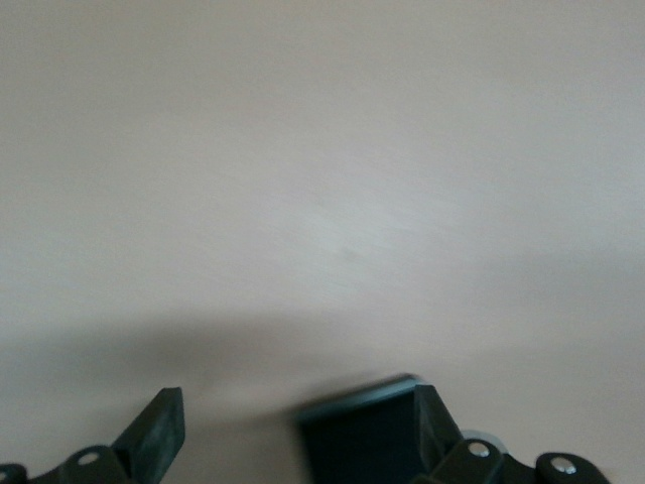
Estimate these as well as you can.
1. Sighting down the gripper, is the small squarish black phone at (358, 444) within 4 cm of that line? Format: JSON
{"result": false}
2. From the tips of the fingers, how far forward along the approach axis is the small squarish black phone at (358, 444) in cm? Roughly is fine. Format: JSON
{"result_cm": 4}
